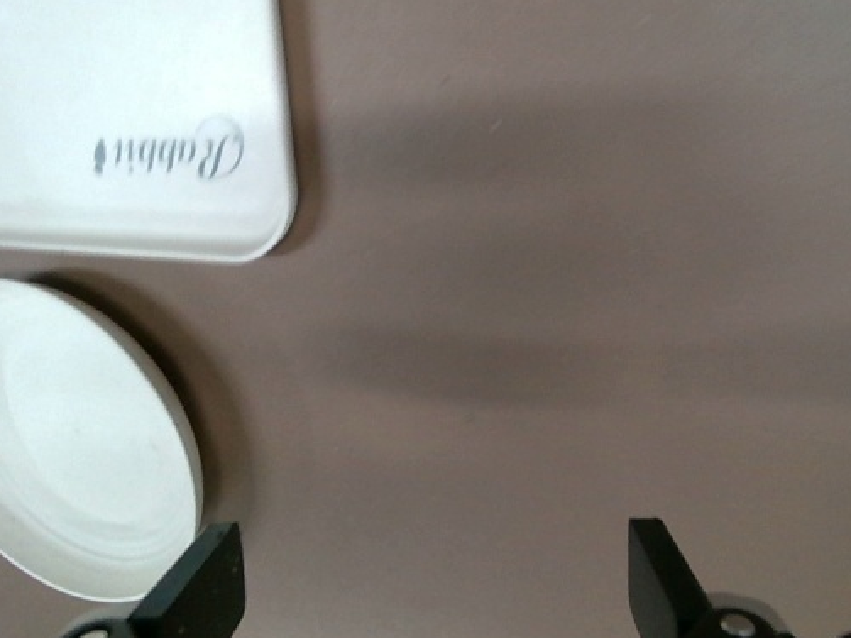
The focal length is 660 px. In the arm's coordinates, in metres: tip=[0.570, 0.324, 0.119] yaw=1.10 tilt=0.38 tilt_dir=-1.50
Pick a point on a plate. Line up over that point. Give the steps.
Plate: pixel (53, 435)
Going straight down, the gripper lands at: (546, 349)
Error right in the picture ≈ -0.280 m
Error up in the picture ≈ -0.081 m
Picture right, in the arm's axes = (cos(yaw), sin(yaw)) = (cos(1.10), sin(1.10)) = (0.454, 0.891)
Picture up, in the arm's axes = (-sin(yaw), cos(yaw)) = (-0.891, 0.454)
Move = error right × picture right + error up × picture up = -0.280 × (0.454, 0.891) + (-0.081) × (-0.891, 0.454) = (-0.055, -0.286) m
New position = tip + move = (0.570, 0.324) + (-0.055, -0.286) = (0.515, 0.038) m
Distance to move = √((-0.055)² + (-0.286)²) = 0.291 m
Lined up already (within 0.02 m)? 0.291 ≥ 0.02, so no
